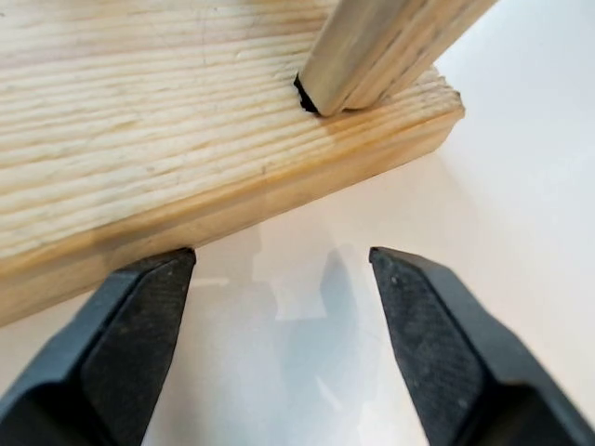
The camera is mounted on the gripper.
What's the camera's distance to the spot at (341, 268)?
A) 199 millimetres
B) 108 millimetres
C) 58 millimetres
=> B
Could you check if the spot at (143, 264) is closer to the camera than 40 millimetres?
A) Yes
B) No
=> B
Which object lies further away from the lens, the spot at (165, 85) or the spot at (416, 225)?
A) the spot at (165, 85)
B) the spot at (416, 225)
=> B
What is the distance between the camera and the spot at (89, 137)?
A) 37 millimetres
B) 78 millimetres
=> B
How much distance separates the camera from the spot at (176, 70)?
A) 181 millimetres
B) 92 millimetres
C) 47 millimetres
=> B
